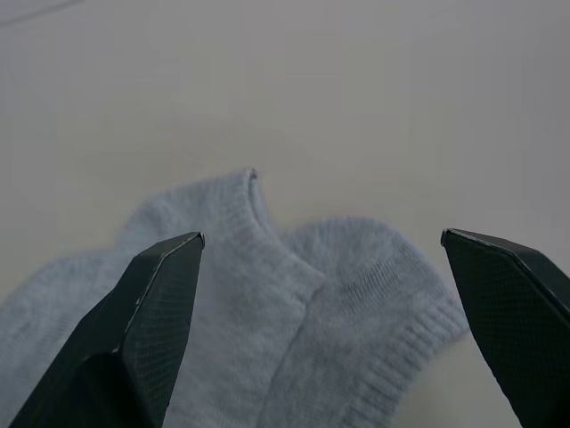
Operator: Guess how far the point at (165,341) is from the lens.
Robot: 7.1 centimetres.
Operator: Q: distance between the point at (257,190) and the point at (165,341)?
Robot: 9.6 centimetres.
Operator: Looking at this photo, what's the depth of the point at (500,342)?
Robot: 7.5 centimetres.
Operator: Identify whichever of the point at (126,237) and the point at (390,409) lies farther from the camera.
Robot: The point at (126,237).
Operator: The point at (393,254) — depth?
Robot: 12.7 centimetres.
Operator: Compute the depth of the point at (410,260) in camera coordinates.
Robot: 12.4 centimetres.
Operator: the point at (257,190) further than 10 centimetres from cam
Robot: Yes.
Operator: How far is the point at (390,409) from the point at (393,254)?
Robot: 5.0 centimetres.
